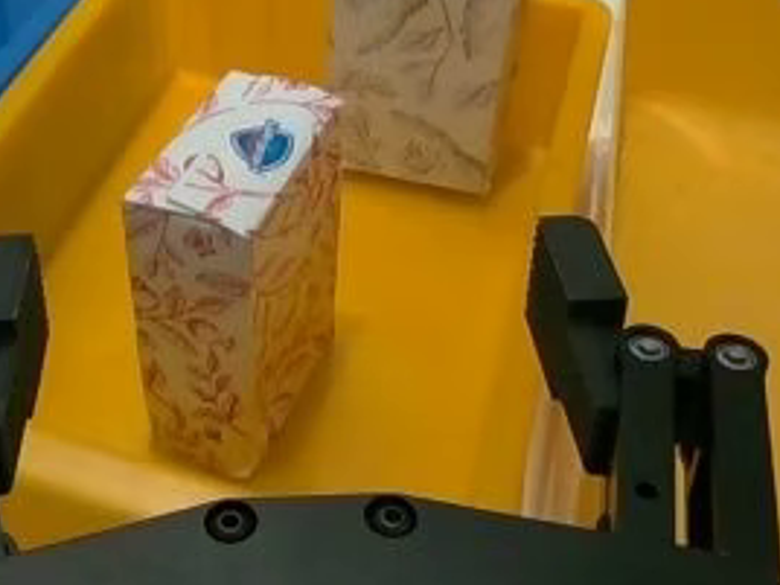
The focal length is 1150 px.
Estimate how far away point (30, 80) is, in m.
0.374
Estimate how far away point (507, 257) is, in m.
0.406
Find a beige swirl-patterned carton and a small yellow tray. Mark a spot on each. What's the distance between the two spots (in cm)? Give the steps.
Beige swirl-patterned carton: at (231, 216), depth ≈ 27.5 cm
Small yellow tray: at (426, 400), depth ≈ 35.9 cm
Difference across the image ≈ 8.7 cm
Depth difference = 35.9 - 27.5 = 8.4 cm
Total distance = √(difference across the image² + depth difference²) = √(8.7² + 8.4²) = 12.1 cm
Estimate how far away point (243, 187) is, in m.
0.283
